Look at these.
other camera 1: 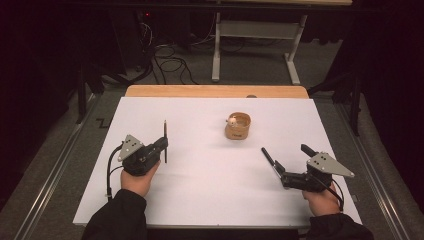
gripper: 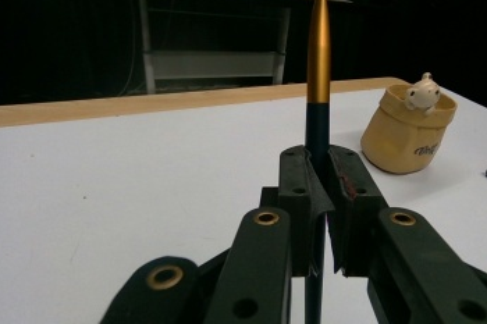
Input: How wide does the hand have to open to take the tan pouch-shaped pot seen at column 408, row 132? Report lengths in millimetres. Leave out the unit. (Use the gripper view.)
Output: 73
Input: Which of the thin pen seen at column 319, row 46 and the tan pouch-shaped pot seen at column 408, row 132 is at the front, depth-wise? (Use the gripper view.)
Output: thin pen
